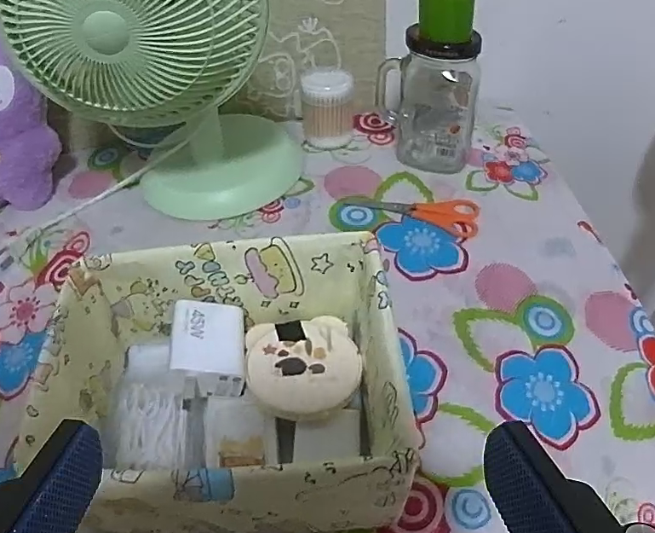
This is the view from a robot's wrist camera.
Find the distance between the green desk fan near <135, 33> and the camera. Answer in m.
Approx. 0.313 metres
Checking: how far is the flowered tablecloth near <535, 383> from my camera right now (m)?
Approx. 0.351 metres
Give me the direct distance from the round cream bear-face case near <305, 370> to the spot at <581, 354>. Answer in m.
Approx. 0.214 metres
